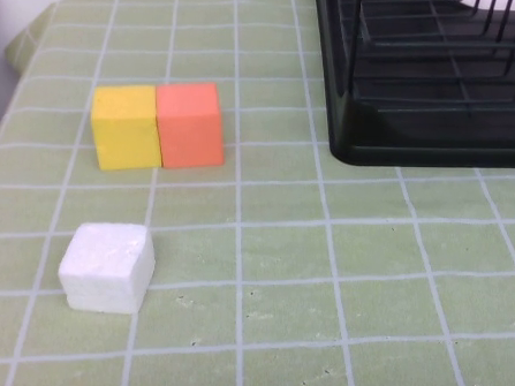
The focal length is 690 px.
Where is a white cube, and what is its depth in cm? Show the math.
Position in the image: (105, 271)
Endpoints: (59, 268), (153, 268)
Size in pixels = 153 − 59 = 94 px
Physical size ≈ 4.5 cm
Distance = focal length × physical size ÷ size in pixels = 690 × 4.5 ÷ 94 = 33.0 cm
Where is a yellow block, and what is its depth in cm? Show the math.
Position in the image: (123, 110)
Endpoints: (123, 86), (127, 168)
Size in pixels = √((127 − 123)² + (168 − 86)²) = 82 px
Physical size ≈ 4.9 cm
Distance = focal length × physical size ÷ size in pixels = 690 × 4.9 ÷ 82 = 41.2 cm
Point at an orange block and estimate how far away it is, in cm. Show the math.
Position in the image: (187, 108)
Endpoints: (187, 84), (192, 166)
Size in pixels = √((192 − 187)² + (166 − 84)²) = 82 px
Physical size ≈ 4.9 cm
Distance = focal length × physical size ÷ size in pixels = 690 × 4.9 ÷ 82 = 41.2 cm
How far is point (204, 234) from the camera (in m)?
0.380
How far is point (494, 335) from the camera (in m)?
0.333
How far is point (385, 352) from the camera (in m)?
0.323
